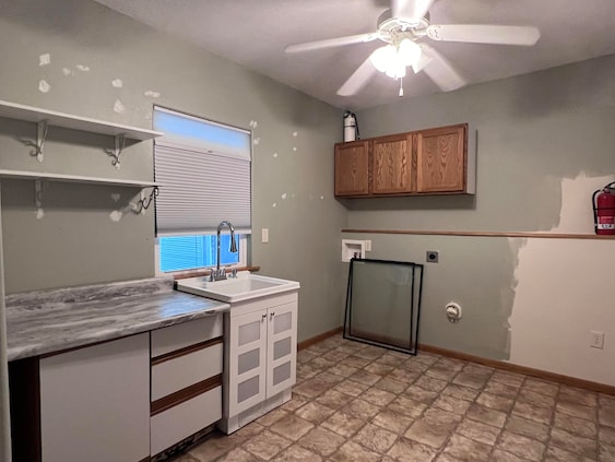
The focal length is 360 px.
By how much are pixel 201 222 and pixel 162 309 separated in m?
0.92

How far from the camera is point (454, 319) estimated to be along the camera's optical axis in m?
3.42

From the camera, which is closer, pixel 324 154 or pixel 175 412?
pixel 175 412

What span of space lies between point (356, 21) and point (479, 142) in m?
1.72

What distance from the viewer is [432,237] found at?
356 centimetres

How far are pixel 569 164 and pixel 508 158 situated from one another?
0.44m

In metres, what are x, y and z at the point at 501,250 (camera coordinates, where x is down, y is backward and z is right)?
(0.18, -3.18, 1.72)

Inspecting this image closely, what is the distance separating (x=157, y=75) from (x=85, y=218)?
106 cm

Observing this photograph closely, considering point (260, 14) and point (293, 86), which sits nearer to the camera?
point (260, 14)

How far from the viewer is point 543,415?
242 centimetres

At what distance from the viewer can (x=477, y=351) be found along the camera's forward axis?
10.8 feet

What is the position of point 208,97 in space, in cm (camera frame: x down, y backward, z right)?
(-101, -272, -75)

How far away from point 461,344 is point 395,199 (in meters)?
1.57

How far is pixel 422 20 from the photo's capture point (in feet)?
6.36

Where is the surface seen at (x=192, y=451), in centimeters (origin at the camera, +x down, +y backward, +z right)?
(125, -201, -65)

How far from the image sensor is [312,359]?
3.34m

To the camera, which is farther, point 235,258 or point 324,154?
point 324,154

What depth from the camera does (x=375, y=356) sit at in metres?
3.43

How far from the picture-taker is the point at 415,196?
365cm

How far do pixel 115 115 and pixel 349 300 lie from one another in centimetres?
288

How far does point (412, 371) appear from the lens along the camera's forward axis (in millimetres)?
3100

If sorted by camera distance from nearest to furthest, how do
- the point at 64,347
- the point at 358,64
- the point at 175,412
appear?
1. the point at 64,347
2. the point at 175,412
3. the point at 358,64

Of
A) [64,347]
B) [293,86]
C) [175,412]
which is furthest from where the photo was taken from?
[293,86]
